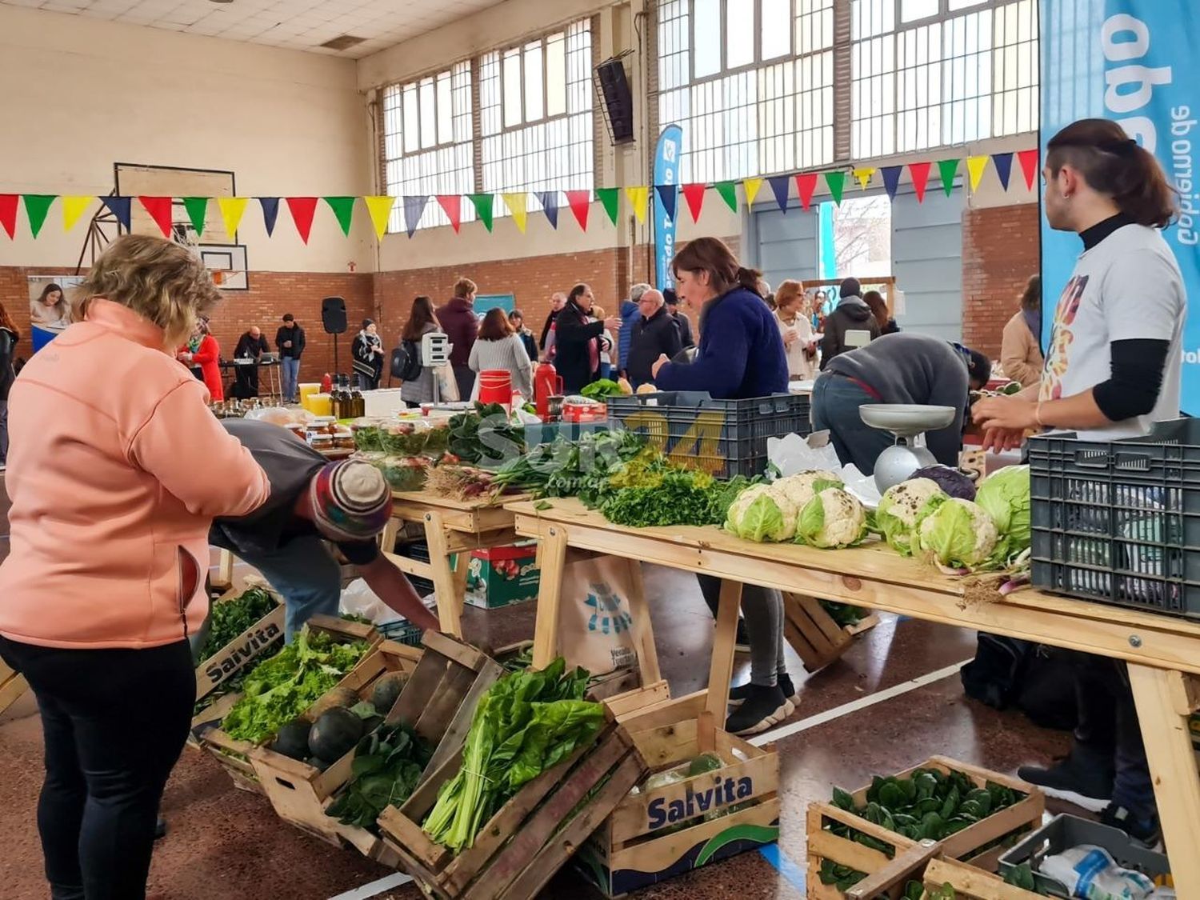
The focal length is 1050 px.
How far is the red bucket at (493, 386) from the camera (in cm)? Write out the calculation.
Edges: (499, 370), (499, 405)
True size across the view ~ 16.0 cm
Size in pixels = 405 - 370 = 35 px
Distance = focal length * true size / size in pixels = 1050 * 16.0 / 35 = 480.0 cm
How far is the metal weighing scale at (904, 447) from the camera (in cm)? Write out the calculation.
Edges: (859, 414), (955, 414)
True size across the view ~ 24.9 cm
Size in pixels = 955 - 859 = 96 px
Distance = focal length * true size / size in pixels = 1050 * 24.9 / 96 = 272.3 cm
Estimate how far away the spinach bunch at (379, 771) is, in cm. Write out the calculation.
Edges: (407, 725), (358, 828)
True size across the view ~ 28.7 cm
Size in pixels = sqrt((407 - 358)**2 + (828 - 725)**2) = 114 px
Distance = focal length * true size / size in pixels = 1050 * 28.7 / 114 = 264.3 cm
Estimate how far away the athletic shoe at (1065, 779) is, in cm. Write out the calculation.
Edges: (1024, 765), (1101, 811)
True size across the view ~ 25.5 cm
Size in pixels = sqrt((1101 - 1024)**2 + (811 - 765)**2) = 90 px
Distance = focal length * true size / size in pixels = 1050 * 25.5 / 90 = 297.5 cm
